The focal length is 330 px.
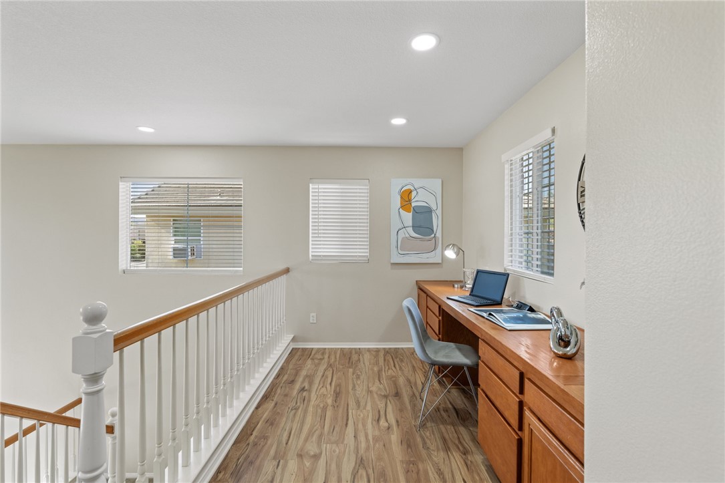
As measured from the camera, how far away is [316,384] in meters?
2.90

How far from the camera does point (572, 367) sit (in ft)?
4.29

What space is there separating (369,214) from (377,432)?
241 centimetres

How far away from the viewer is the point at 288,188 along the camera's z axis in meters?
3.95

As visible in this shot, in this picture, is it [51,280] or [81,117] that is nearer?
[81,117]

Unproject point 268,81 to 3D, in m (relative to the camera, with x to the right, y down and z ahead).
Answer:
(-0.66, -1.13, 2.32)

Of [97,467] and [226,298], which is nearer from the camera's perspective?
[97,467]

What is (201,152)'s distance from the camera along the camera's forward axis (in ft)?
12.9

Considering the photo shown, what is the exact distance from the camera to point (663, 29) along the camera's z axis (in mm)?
578

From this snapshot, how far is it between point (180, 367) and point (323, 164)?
9.75ft

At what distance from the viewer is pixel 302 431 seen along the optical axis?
7.14 ft

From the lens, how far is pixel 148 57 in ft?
6.64

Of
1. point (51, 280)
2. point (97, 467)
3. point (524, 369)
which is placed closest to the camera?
point (97, 467)

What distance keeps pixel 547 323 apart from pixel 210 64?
8.64 ft

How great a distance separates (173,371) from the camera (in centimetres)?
154

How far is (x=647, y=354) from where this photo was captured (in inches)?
23.8

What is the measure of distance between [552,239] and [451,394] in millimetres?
1498

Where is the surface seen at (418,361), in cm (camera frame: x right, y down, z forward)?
(60, 129, 350)

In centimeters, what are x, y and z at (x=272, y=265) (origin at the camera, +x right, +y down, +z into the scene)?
(-109, 29, 396)

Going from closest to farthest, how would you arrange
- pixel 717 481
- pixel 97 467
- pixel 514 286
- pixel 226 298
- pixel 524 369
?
pixel 717 481 < pixel 97 467 < pixel 524 369 < pixel 226 298 < pixel 514 286

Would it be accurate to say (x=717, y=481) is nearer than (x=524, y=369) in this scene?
Yes

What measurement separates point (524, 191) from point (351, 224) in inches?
78.6

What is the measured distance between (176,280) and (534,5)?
417 cm
